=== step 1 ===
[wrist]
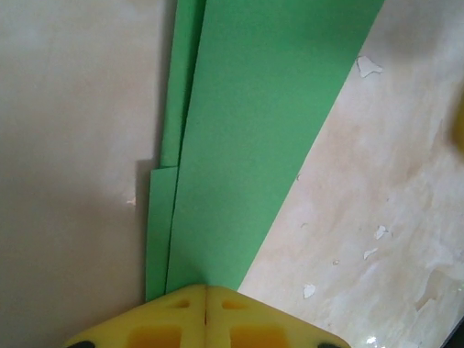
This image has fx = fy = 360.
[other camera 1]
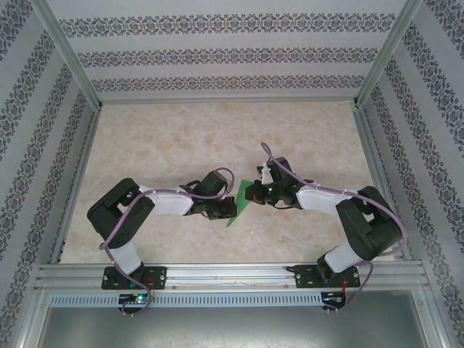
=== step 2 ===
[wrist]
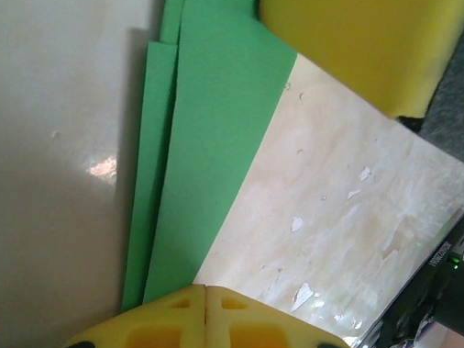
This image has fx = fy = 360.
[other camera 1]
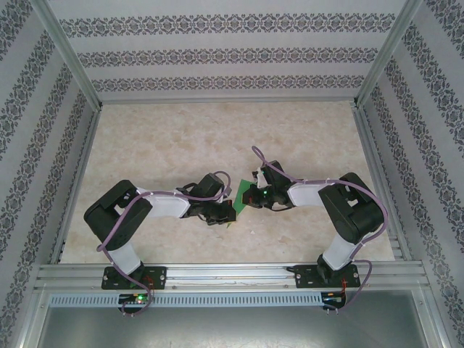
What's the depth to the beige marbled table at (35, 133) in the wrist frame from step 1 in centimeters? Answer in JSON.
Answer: {"value_cm": 5.8}
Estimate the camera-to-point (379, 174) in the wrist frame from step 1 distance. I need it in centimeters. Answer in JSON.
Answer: {"value_cm": 14.4}
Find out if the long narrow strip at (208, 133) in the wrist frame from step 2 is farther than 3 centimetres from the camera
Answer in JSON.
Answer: {"value": true}
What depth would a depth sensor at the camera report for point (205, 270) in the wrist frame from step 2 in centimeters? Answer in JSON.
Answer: {"value_cm": 9.6}
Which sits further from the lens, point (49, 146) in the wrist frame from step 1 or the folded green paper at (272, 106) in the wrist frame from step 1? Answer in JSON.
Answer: {"value": "folded green paper at (272, 106) in the wrist frame from step 1"}
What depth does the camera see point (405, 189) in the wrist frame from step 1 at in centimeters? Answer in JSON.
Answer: {"value_cm": 16.4}
